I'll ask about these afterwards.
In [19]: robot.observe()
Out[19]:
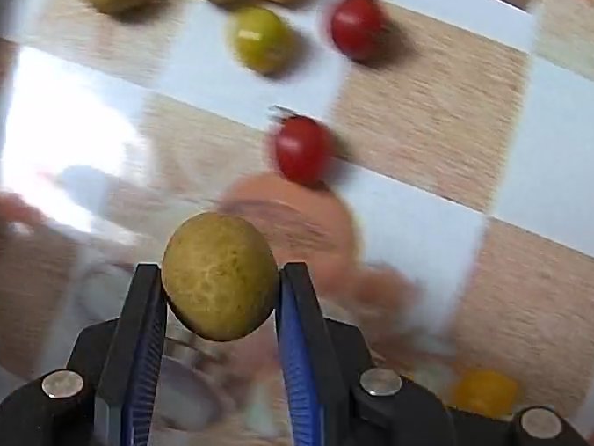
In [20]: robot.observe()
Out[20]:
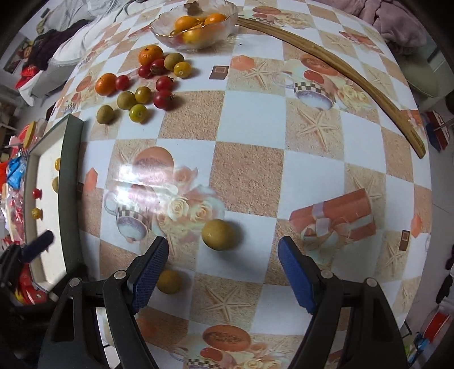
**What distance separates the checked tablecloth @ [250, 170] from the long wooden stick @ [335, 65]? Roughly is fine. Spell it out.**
nineteen centimetres

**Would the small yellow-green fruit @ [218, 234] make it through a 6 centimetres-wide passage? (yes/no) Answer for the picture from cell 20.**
yes

